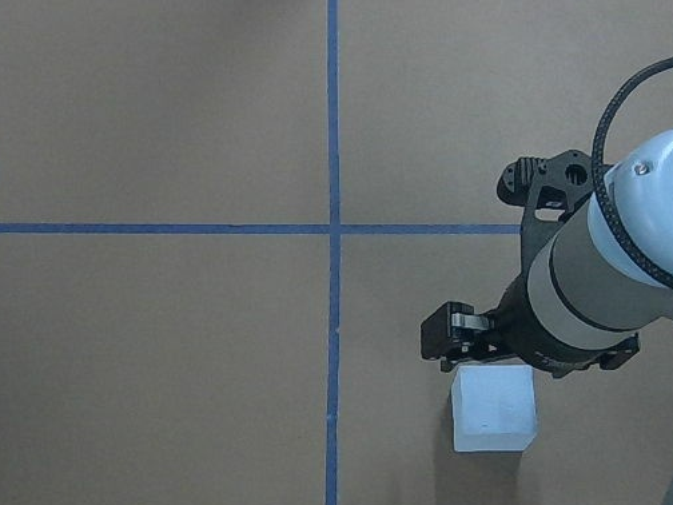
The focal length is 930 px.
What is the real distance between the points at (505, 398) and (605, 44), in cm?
43.2
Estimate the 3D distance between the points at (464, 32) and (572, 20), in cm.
11.6
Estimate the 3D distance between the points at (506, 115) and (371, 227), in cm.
18.7
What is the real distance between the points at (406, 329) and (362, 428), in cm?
10.3
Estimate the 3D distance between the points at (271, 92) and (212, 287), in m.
0.22
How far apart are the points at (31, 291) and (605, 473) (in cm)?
54.9
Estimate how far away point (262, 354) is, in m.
0.85
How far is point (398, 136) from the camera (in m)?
0.94
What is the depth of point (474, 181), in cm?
92.3
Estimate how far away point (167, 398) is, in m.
0.83
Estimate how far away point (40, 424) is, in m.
0.83
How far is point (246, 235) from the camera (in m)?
0.90
